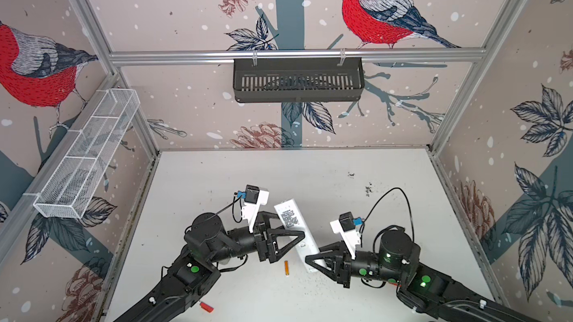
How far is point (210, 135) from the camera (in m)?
1.255
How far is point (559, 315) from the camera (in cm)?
72.7
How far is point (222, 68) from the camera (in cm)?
103.5
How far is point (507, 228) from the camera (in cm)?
87.1
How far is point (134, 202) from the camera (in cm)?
115.1
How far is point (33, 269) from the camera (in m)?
0.689
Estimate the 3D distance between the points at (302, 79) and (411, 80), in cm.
38.9
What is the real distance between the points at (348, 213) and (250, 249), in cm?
22.4
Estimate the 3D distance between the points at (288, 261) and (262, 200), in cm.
39.2
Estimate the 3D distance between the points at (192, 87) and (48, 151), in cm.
50.9
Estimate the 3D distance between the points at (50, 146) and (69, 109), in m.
0.176
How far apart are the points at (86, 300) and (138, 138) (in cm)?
62.1
